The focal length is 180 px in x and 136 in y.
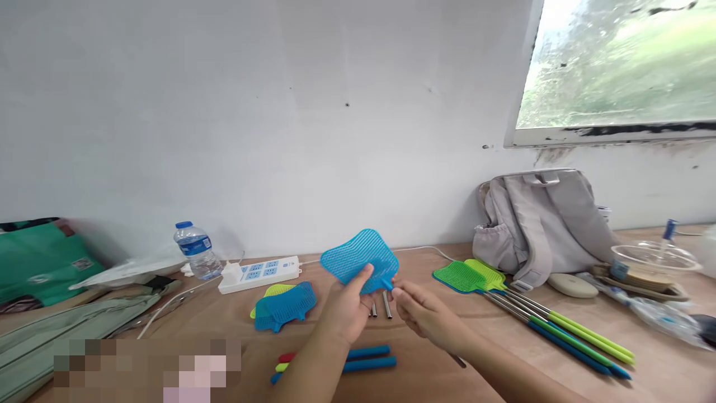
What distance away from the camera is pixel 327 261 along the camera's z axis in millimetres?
257

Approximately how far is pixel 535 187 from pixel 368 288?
60.0 centimetres

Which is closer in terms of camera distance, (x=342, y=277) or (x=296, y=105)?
(x=342, y=277)

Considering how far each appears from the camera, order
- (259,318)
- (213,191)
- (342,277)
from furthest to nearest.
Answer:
(213,191), (259,318), (342,277)

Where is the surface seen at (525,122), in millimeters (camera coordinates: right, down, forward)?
(530, -349, 583)

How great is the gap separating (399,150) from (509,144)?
371mm

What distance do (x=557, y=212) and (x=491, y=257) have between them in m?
0.254

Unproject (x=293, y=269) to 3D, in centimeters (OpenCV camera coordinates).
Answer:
(-20.6, 26.0, 52.7)

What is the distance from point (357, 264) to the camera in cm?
26.1

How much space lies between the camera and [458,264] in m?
0.509

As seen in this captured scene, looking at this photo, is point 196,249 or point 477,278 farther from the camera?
point 196,249

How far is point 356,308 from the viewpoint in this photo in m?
0.221

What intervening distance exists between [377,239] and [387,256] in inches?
1.44

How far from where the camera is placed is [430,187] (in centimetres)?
59.3

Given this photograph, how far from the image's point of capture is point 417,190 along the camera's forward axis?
0.595 meters

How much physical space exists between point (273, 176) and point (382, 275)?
1.547 ft

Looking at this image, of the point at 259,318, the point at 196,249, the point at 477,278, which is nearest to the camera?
the point at 259,318

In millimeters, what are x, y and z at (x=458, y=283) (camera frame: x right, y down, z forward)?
(243, 268, 453)

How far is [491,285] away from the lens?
43.8cm

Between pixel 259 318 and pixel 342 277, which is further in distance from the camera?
pixel 259 318

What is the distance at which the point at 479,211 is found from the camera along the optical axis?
64.0 centimetres

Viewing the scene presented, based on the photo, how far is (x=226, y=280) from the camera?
0.467 m

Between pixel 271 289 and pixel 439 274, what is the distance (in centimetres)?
45.3
